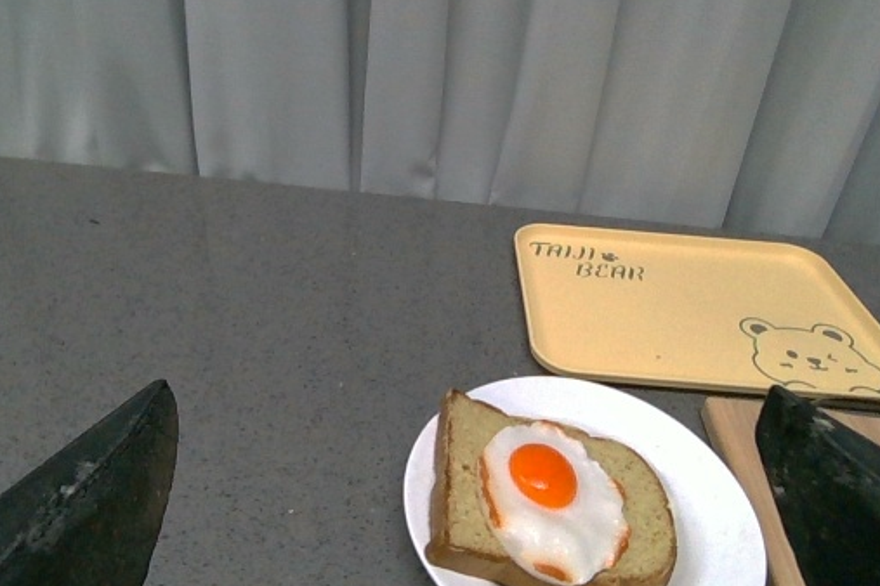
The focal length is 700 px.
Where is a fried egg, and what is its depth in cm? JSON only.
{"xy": [551, 503], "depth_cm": 36.1}
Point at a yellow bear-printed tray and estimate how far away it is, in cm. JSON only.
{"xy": [629, 307], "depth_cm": 61.8}
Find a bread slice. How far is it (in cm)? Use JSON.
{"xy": [462, 545], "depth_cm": 35.0}
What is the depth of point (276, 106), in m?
0.731
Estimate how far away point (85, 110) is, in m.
0.767
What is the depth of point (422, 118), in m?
0.719
